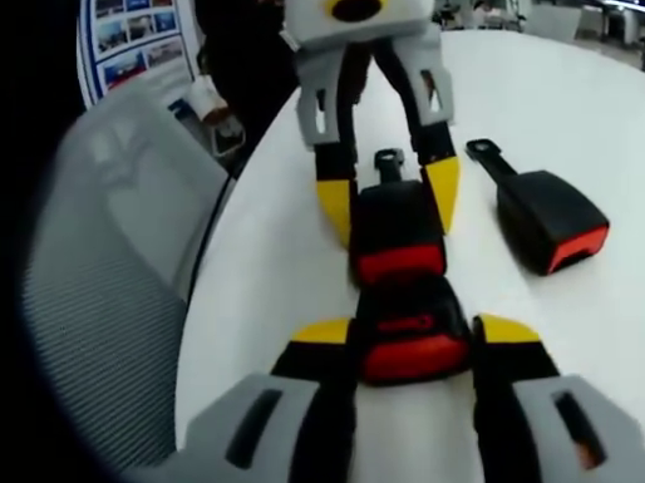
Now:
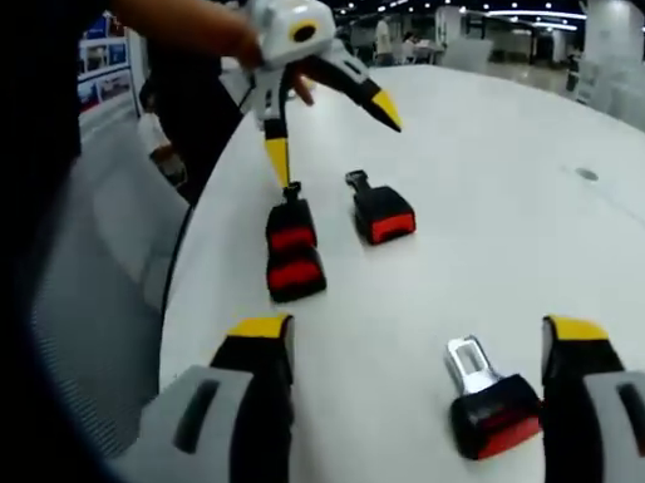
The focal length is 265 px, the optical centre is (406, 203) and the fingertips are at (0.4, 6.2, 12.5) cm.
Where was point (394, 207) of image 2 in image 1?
[580, 214]
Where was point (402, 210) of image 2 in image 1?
[594, 220]
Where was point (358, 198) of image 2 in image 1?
[511, 190]
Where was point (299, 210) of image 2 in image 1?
[414, 209]
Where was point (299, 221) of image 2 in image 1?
[417, 234]
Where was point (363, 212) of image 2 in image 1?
[527, 217]
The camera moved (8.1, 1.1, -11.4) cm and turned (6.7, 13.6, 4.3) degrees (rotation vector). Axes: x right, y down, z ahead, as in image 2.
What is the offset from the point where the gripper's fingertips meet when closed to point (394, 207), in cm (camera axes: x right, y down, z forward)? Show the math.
In image 1: (580, 214)
Lens distortion: too large to triangulate
Depth ≈ 25.9 cm
Right of the camera = (x - centre x) · depth / focal length = (394 - 406) · 25.9 / 265 = -1.2 cm
Down from the camera = (y - centre y) · depth / focal length = (207 - 203) · 25.9 / 265 = 0.4 cm
From the fingertips = (right, down, depth) - fingertips = (-1.2, 0.4, 25.9) - (0.4, 6.2, 12.5) = (-1.6, -5.8, 13.4) cm
Would the fingertips close on that exact spot? no
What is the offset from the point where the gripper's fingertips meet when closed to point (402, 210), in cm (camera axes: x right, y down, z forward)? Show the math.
In image 1: (594, 220)
Lens distortion: too large to triangulate
Depth ≈ 25.5 cm
Right of the camera = (x - centre x) · depth / focal length = (402 - 406) · 25.5 / 265 = -0.4 cm
Down from the camera = (y - centre y) · depth / focal length = (210 - 203) · 25.5 / 265 = 0.7 cm
From the fingertips = (right, down, depth) - fingertips = (-0.4, 0.7, 25.5) - (0.4, 6.2, 12.5) = (-0.8, -5.5, 13.0) cm
Would the fingertips close on that exact spot? no
